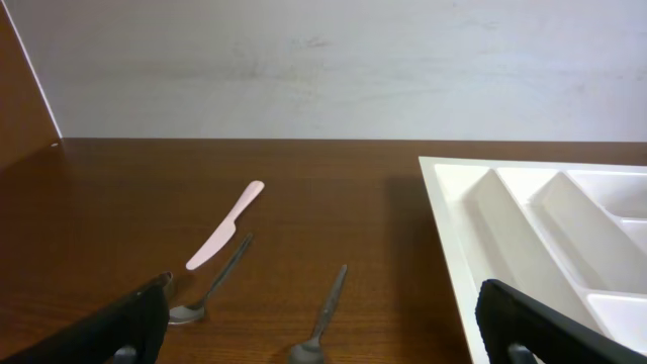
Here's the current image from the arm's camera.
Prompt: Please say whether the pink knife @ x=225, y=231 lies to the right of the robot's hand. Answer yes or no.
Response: No.

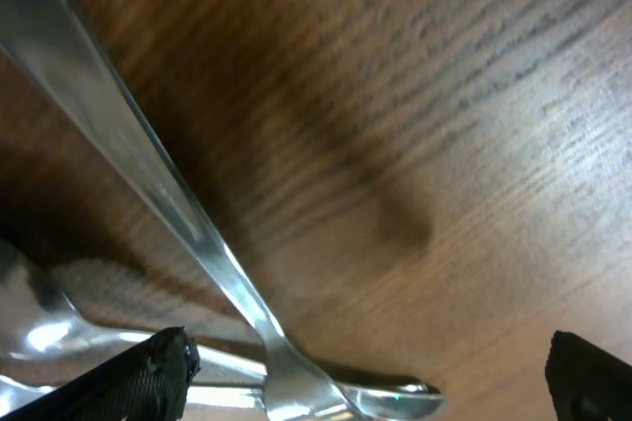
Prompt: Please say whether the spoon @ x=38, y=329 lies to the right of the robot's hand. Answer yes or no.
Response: No.

